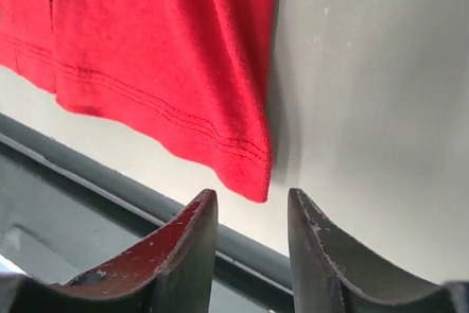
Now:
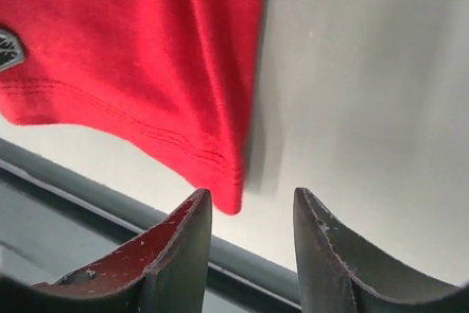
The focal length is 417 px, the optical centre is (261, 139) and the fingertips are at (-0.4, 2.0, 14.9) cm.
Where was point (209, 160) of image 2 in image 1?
[234, 148]
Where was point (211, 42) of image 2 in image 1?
[230, 22]
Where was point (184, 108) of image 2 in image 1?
[207, 92]
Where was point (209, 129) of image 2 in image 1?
[234, 114]
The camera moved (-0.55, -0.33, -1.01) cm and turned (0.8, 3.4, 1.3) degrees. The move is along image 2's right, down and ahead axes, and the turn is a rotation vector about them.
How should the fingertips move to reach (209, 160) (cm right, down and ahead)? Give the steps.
Same point in image 1: (234, 148)
Lens distortion: small
Without the rotation = (234, 148) rotated by (-0.8, -3.4, -1.3) degrees = (209, 155)
Shift in y = 155 - 160 = -5 px, too small to triangulate
Depth by eye: about 19.9 cm
Right of the camera = (x - centre x) * depth / focal length = (209 - 261) * 19.9 / 417 = -2.5 cm
Down from the camera = (y - centre y) * depth / focal length = (160 - 139) * 19.9 / 417 = 1.0 cm
Offset = (right, down, depth) - fingertips = (-2.5, 1.0, 19.9) - (-0.4, 2.0, 14.9) = (-2.1, -1.0, 5.0) cm
Would closing now pinch that exact spot? no
